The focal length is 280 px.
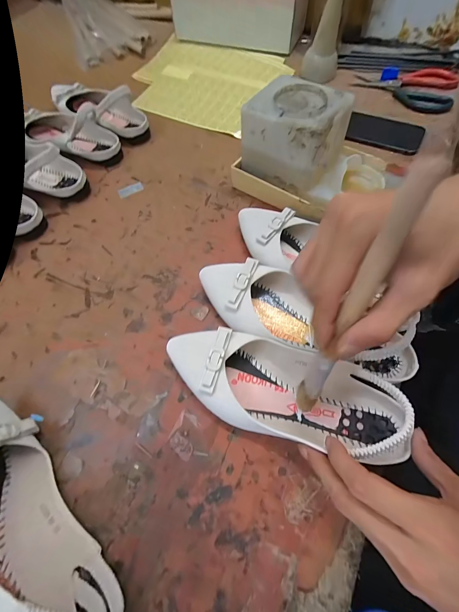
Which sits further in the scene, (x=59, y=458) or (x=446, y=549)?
(x=59, y=458)

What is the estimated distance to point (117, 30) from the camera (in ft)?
2.250

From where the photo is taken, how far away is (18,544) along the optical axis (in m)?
0.239

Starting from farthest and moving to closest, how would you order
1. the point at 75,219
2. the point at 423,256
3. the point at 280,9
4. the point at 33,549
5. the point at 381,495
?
the point at 280,9
the point at 75,219
the point at 33,549
the point at 381,495
the point at 423,256

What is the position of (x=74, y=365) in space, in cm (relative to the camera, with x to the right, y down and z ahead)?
(-18.5, 7.1, 33.2)

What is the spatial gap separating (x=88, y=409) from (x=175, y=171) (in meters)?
0.390

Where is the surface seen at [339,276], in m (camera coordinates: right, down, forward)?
(0.067, -0.018, 0.172)

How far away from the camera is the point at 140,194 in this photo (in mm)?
457

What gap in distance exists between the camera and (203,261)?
389mm

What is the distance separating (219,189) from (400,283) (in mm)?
360

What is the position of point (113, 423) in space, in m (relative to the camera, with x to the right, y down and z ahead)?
(-0.125, 0.126, 0.300)

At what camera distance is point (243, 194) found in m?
0.445

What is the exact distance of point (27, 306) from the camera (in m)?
0.370

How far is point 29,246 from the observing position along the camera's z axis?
420 millimetres

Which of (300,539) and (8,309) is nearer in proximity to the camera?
(300,539)

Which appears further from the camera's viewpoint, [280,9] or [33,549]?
[280,9]

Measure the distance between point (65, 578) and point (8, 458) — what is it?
0.123 m

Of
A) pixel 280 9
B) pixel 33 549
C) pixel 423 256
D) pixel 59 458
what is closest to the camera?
pixel 423 256

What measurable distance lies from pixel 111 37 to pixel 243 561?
3.390ft

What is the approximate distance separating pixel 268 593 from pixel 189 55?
2.963 ft

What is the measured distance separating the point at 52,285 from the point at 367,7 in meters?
0.864

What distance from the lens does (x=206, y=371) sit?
28.0 centimetres

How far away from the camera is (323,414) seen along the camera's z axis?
0.944 feet
